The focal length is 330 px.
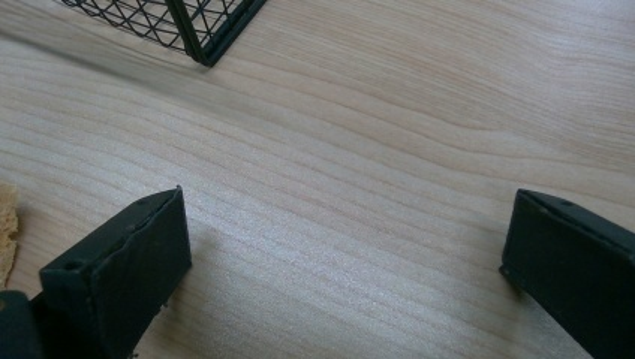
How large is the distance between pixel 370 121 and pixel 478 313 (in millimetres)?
69

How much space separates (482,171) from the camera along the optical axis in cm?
10.9

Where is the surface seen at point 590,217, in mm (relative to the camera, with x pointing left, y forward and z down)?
(-56, 66, 8)

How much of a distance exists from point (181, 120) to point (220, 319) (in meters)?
0.071

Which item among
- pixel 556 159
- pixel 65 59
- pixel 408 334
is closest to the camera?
pixel 408 334

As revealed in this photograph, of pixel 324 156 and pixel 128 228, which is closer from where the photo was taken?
pixel 128 228

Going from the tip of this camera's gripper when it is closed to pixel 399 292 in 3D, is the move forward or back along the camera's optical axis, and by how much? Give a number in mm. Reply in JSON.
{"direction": "back", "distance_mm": 21}

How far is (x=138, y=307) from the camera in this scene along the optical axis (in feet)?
0.206

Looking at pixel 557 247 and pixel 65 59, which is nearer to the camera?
pixel 557 247

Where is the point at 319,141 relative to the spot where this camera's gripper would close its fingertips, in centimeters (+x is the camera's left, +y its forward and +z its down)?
(0.8, 0.2, -2.0)

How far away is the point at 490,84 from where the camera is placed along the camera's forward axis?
0.126 metres

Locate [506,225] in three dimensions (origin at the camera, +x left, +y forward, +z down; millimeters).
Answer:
(-59, 100, 14)

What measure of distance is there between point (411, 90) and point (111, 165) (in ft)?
0.366

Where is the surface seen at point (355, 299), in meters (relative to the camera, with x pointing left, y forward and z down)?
(-0.011, 0.091, 0.034)

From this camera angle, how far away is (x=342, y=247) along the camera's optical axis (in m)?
0.098

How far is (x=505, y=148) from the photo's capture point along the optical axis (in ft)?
0.369

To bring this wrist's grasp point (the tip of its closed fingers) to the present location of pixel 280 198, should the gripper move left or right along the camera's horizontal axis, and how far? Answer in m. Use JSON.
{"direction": "left", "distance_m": 0.020}

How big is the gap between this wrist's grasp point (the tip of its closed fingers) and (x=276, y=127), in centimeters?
3.5

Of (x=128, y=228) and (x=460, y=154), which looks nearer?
(x=128, y=228)

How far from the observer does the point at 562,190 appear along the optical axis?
0.105 meters

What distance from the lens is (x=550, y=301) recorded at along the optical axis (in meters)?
0.070

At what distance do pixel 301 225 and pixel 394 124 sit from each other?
50 millimetres

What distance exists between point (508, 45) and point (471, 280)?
0.102 metres

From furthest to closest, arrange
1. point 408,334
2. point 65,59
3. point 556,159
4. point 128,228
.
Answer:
point 65,59
point 556,159
point 408,334
point 128,228

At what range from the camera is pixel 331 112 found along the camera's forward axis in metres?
0.120

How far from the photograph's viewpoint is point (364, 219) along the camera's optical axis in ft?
0.333

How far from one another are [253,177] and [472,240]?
0.235 ft
